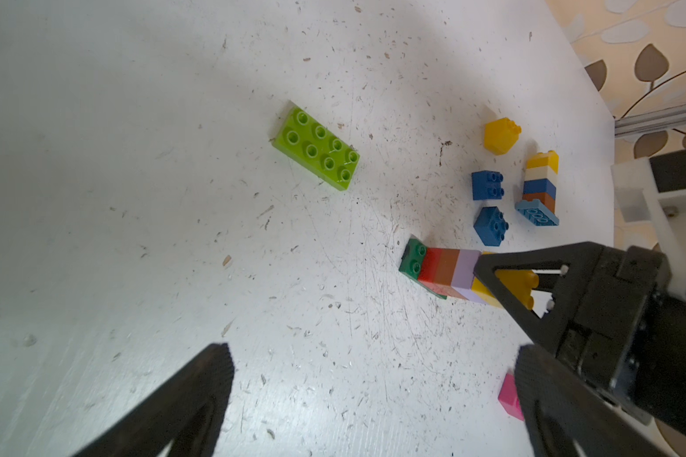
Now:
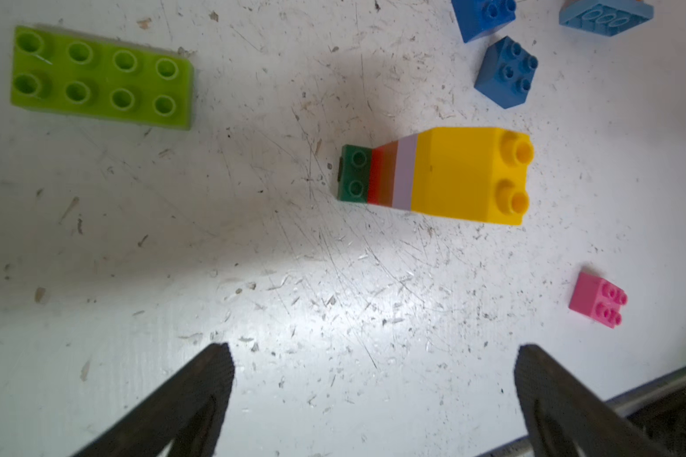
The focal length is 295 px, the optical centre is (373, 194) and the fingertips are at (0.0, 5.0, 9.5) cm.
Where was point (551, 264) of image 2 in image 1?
[492, 360]
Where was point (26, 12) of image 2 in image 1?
[293, 97]
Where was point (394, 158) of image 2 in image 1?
[449, 258]
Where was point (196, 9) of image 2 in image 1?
[364, 129]
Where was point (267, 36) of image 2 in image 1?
[390, 157]
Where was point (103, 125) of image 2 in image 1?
[302, 169]
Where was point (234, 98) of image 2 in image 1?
[366, 183]
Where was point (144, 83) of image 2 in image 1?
[340, 159]
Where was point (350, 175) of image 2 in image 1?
[415, 258]
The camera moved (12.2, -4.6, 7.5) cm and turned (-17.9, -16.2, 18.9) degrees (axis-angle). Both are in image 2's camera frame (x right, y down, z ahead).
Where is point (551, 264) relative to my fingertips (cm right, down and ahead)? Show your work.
In image 1: (492, 360)
Lens distortion: small
With the camera's turn undone = (492, 360) rotated by (17.9, 16.2, -18.9) degrees = (623, 211)
Parallax in x = 623 − 551 = 72 px
Pixels from centre = 623 − 373 = 250 px
Depth = (focal length × move right − pixels from centre × move ahead) ÷ parallax = (295 × 12.2 − 250 × 7.5) ÷ 72 = (3599 − 1875) ÷ 72 = 1724 ÷ 72 = 23.9 cm
Right of the camera ≈ 14.4 cm
Down from the camera ≈ 5.3 cm
From the fingertips = (right, down, depth) − fingertips = (14.4, 5.3, 23.9) − (0.0, 5.0, 9.5) = (14.4, 0.3, 14.4) cm
Between the fingers? no
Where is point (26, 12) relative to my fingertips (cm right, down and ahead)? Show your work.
In image 1: (293, 97)
Lens distortion: small
With the camera's turn undone = (293, 97) rotated by (17.9, 16.2, -18.9) degrees = (326, 12)
Parallax in x = 326 − 26 = 300 px
Pixels from centre = 326 − 373 = -47 px
Depth = (focal length × move right − pixels from centre × move ahead) ÷ parallax = (295 × 12.2 − (-47) × 7.5) ÷ 300 = (3599 − (-352.5)) ÷ 300 = 3951.5 ÷ 300 = 13.2 cm
Right of the camera ≈ -15.6 cm
Down from the camera ≈ -7.7 cm
From the fingertips = (right, down, depth) − fingertips = (-15.6, -7.7, 13.2) − (0.0, 5.0, 9.5) = (-15.6, -12.7, 3.7) cm
Between the fingers? no
